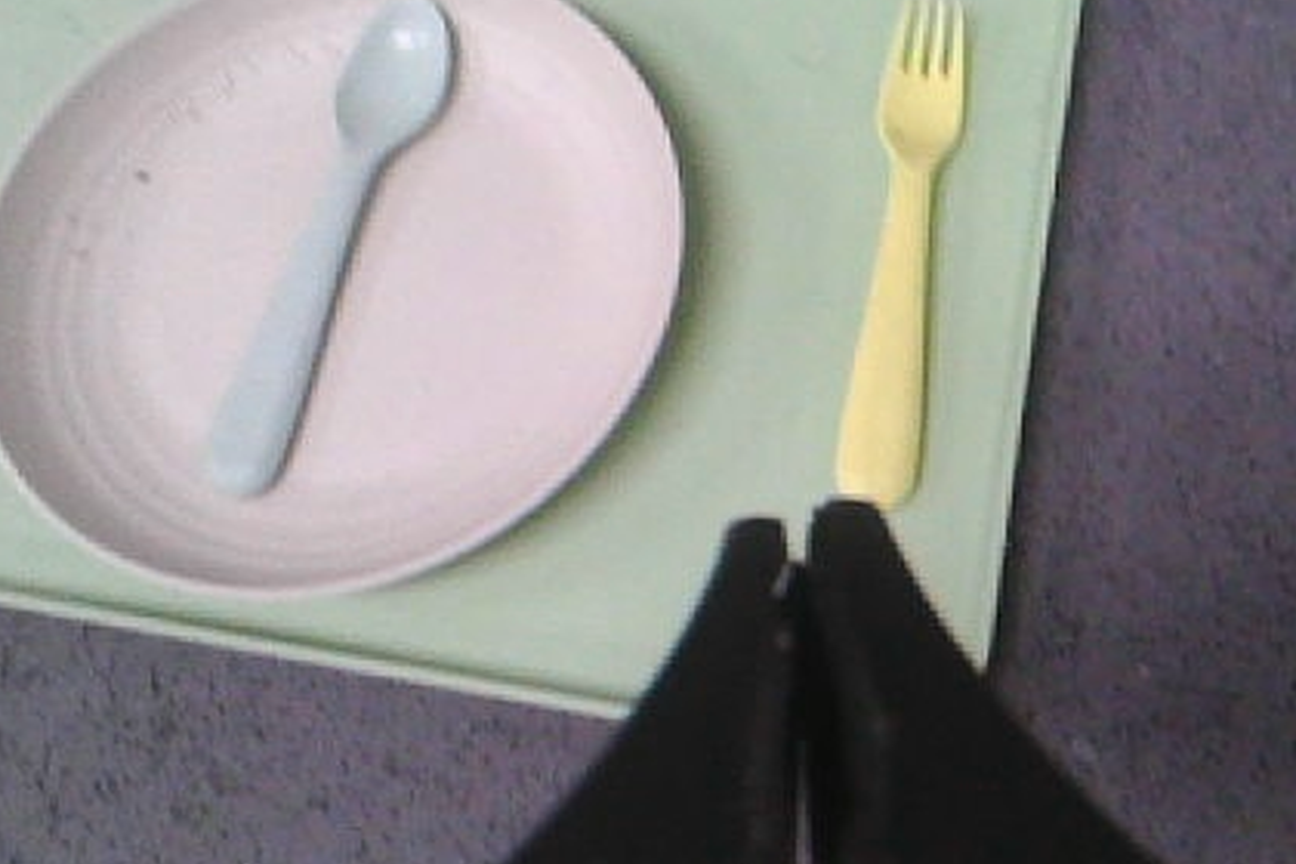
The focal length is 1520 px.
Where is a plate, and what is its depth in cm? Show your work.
Position in the image: (507, 300)
Edges: (26, 489), (629, 64)
Size in the image = sqrt((629 - 26)**2 + (489 - 64)**2) = 738 px
True size ~ 19.4 cm
Distance = focal length * true size / size in the image = 1520 * 19.4 / 738 = 40.0 cm
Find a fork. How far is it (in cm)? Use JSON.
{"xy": [918, 115], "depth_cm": 45.2}
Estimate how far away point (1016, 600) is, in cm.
40.0
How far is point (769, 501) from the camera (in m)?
0.41
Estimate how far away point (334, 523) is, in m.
0.40
